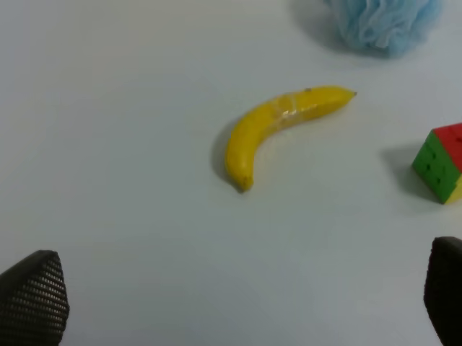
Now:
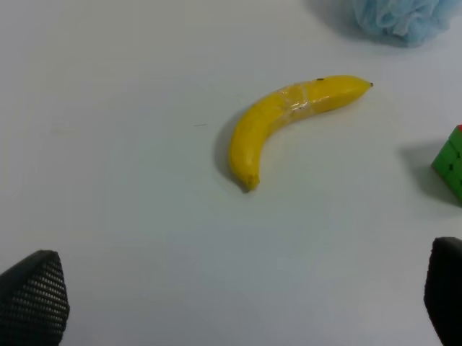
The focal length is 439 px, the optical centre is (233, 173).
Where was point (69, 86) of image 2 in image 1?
[76, 98]
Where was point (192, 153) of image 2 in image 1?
[191, 157]
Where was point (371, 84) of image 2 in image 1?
[355, 93]
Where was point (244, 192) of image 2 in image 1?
[239, 192]
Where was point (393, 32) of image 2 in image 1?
[375, 45]
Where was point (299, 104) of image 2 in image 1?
[289, 112]
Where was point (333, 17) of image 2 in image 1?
[320, 32]
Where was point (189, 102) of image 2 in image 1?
[188, 112]
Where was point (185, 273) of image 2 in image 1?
[187, 266]
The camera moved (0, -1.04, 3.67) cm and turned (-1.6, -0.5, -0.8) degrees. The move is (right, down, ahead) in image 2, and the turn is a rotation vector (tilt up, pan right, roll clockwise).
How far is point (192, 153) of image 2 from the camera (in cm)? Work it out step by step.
Match in image 1: (191, 157)
Lens distortion: small
Corrected for the turn = (191, 157) rotated by (1.6, 0.5, 0.8) degrees = (195, 144)
Shift in y = 144 - 153 = -9 px, too small to triangulate
Estimated depth ≈ 44.1 cm
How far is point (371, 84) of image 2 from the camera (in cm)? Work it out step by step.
Match in image 1: (355, 93)
Lens distortion: small
Corrected for the turn = (355, 93) rotated by (1.6, 0.5, 0.8) degrees = (361, 82)
Shift in x = 361 - 371 = -10 px
Pixels from centre = 361 - 233 = 128 px
Depth = (focal length · move right - pixels from centre · move ahead) / shift = (439 · 0 - 128 · 3.67) / (-10) = (0 - 469.76) / (-10) = -469.76 / (-10) = 47.0 cm
